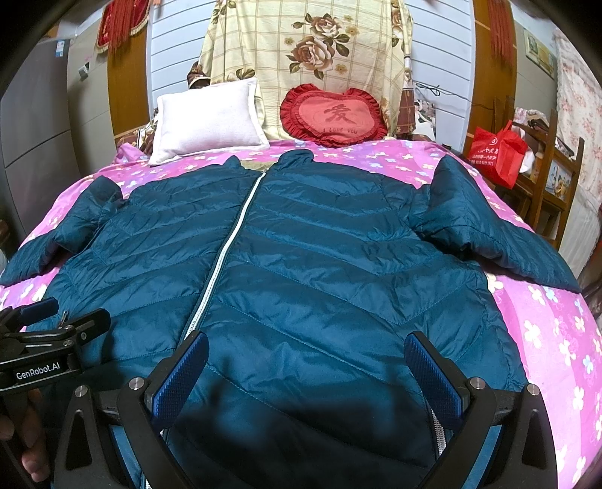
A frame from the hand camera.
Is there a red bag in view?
Yes, on the right.
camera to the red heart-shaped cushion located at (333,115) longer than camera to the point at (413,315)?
Yes
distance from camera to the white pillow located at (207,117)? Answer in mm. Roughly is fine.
About 650 mm
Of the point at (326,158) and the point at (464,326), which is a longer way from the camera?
The point at (326,158)
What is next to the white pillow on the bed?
A red heart-shaped cushion is next to the white pillow.
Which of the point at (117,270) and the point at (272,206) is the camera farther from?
The point at (272,206)
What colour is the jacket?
The jacket is dark teal blue.
